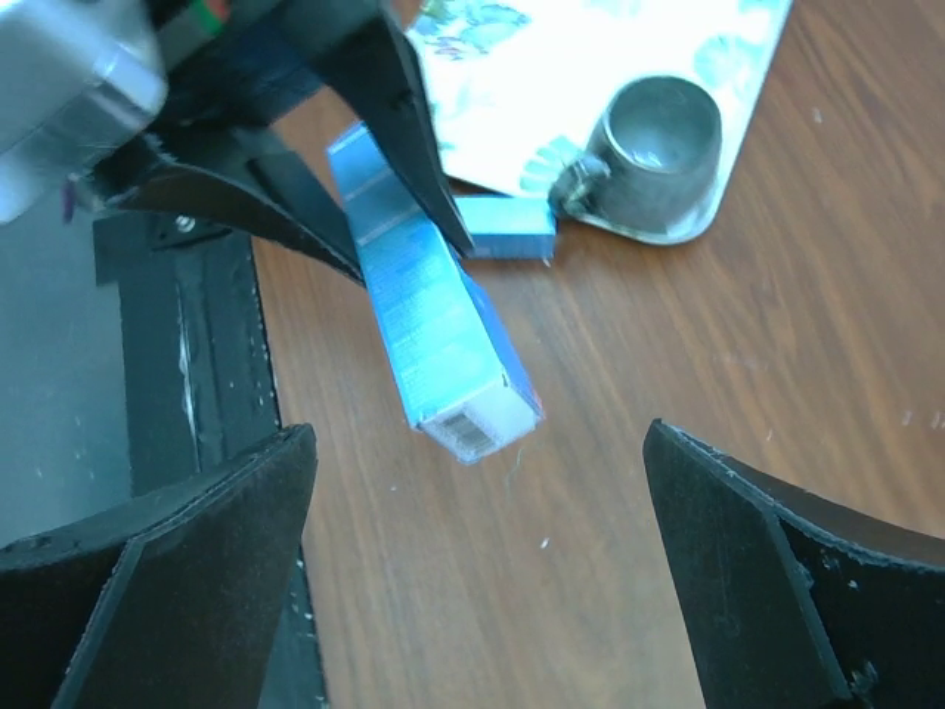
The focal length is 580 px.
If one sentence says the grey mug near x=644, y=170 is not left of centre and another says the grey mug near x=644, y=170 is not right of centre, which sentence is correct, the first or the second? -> The first.
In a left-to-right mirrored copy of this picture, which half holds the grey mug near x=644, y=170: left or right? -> Left.
